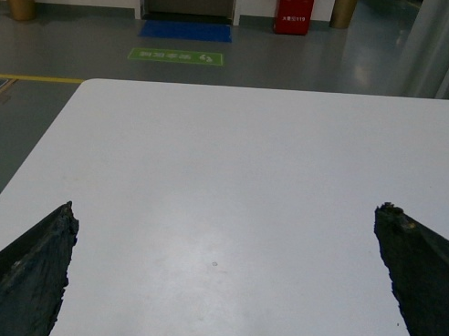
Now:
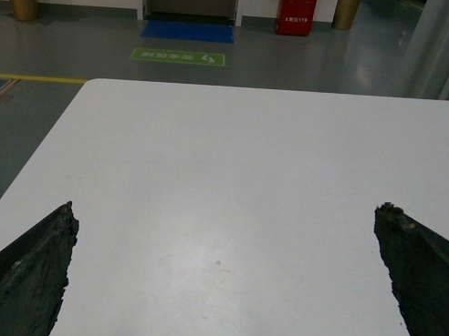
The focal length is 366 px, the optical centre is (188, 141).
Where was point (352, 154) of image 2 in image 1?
[350, 153]
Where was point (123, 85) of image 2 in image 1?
[120, 85]
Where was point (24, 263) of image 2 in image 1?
on the gripper
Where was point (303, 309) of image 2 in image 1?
[300, 310]
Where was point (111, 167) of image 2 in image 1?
[108, 167]
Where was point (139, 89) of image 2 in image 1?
[136, 89]
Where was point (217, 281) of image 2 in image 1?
[214, 282]
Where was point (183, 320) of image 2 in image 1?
[180, 321]
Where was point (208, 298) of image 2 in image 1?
[205, 299]
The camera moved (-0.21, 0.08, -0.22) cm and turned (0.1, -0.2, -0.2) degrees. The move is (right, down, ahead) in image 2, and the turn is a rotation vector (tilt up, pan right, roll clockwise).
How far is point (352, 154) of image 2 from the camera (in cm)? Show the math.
In image 1: (350, 153)
Lens distortion: small
With the camera's turn undone = (350, 153) rotated by (-0.1, 0.2, 0.2) degrees = (351, 154)
Disparity in x = 351 - 352 = -1 px, too small to triangulate
Depth by eye: about 53.6 cm
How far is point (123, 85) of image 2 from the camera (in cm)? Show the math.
In image 1: (120, 85)
Lens distortion: small
With the camera's turn undone = (120, 85) rotated by (-0.1, 0.2, 0.2) degrees = (122, 85)
Disparity in x = 122 - 123 = -1 px, too small to triangulate
Depth by eye: about 71.5 cm
